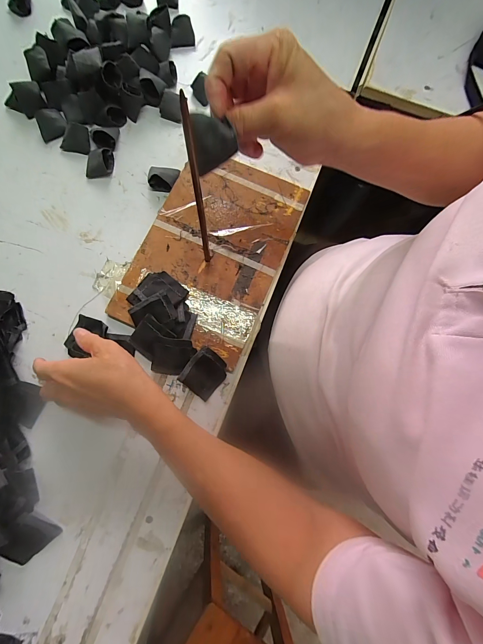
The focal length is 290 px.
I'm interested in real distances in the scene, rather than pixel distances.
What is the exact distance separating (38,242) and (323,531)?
45.8cm

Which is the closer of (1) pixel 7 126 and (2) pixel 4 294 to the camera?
(2) pixel 4 294

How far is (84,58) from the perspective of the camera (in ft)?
1.143

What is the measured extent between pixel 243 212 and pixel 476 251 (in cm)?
26.8

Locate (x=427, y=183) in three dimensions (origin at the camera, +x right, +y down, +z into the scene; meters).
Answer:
(0.171, -0.132, 0.282)

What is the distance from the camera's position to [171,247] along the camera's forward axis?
371 mm

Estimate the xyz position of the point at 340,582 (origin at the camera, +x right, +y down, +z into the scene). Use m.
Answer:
(0.059, 0.163, 0.200)

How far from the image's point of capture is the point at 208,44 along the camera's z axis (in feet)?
1.463

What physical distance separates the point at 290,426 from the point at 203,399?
111 mm

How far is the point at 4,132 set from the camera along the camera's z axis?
38.3cm

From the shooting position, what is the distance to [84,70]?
358mm

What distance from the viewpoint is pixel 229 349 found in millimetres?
358

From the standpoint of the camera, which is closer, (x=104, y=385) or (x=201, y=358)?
(x=104, y=385)

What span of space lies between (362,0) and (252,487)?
0.780m

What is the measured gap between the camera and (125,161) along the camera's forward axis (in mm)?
394

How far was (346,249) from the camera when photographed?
38.5cm

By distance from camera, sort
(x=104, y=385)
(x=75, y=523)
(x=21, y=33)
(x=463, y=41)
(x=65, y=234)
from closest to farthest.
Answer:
(x=104, y=385) → (x=75, y=523) → (x=65, y=234) → (x=21, y=33) → (x=463, y=41)

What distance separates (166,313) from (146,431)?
5.36 inches

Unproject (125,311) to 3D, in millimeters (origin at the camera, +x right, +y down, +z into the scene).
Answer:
(-149, -15, 347)

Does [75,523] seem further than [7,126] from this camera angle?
No

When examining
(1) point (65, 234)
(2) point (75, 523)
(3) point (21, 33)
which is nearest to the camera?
(2) point (75, 523)

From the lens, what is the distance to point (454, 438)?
0.163 metres

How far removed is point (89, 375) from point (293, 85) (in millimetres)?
282
